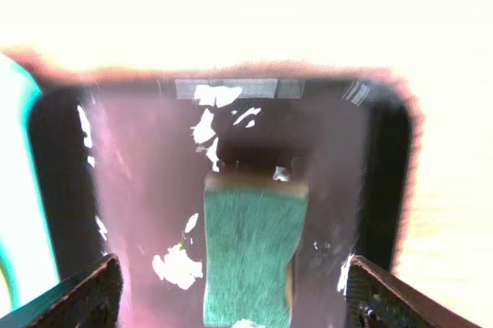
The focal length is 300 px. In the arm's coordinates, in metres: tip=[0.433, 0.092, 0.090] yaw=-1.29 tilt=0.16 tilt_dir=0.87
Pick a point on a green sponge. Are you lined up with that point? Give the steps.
Green sponge: at (255, 205)
Spot straight below the gripper: (244, 193)
Offset right in the image ≈ 0.007 m
Offset up in the image ≈ -0.006 m
Image right, in the arm's axes = (cos(yaw), sin(yaw)) = (cos(-1.29), sin(-1.29)) = (0.277, -0.961)
Image up, in the arm's axes = (-sin(yaw), cos(yaw)) = (0.961, 0.277)
Move = offset right × image right + offset up × image up = 0.007 × (0.277, -0.961) + (-0.006) × (0.961, 0.277) = (-0.004, -0.008) m
New position = tip + move = (0.433, 0.092) + (-0.004, -0.008) = (0.429, 0.084) m
Distance to move = √((-0.004)² + (-0.008)²) = 0.009 m
Lined up (within 0.02 m)? 0.009 < 0.02, so yes
